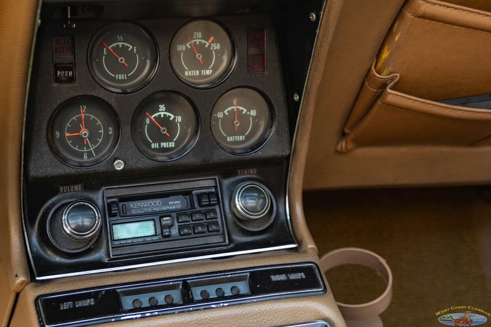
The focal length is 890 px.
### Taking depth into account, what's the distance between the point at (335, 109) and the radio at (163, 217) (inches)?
9.7 inches.

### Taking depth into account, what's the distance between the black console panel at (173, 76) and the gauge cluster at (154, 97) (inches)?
1.2 inches.

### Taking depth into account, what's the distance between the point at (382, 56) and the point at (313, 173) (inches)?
7.9 inches.

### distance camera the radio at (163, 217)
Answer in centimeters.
92.6 centimeters.

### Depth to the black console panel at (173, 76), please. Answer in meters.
0.938 meters.

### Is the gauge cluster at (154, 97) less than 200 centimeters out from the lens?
Yes.

